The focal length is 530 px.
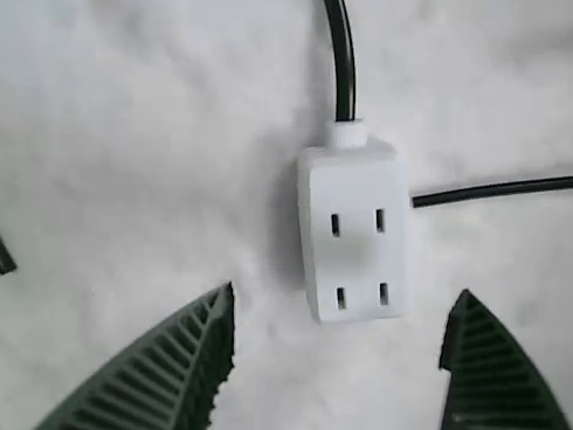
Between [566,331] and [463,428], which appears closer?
[463,428]

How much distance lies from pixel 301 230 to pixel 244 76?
0.051 meters

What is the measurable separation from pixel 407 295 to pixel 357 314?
0.65 inches

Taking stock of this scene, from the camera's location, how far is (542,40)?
0.155 m

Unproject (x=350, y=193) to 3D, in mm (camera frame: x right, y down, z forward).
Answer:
(18, -6, 153)

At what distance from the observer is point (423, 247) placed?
17.4cm

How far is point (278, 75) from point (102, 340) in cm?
10.8

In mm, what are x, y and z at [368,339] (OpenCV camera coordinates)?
(29, 43, 188)

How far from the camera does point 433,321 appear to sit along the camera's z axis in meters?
0.185

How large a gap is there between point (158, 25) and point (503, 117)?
10.6 centimetres

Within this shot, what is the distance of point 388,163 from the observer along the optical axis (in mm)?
151

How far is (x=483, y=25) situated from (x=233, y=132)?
0.078 metres

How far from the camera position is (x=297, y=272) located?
0.179 metres

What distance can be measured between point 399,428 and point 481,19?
0.468 feet

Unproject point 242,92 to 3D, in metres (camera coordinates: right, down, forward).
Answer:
(-0.013, -0.036, 0.155)

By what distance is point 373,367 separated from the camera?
191 mm

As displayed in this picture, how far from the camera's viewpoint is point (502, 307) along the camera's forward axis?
183mm

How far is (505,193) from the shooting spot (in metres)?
0.170

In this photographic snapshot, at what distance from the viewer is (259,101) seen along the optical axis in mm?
156

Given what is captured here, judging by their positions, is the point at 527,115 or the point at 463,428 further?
the point at 527,115

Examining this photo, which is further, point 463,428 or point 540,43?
point 540,43
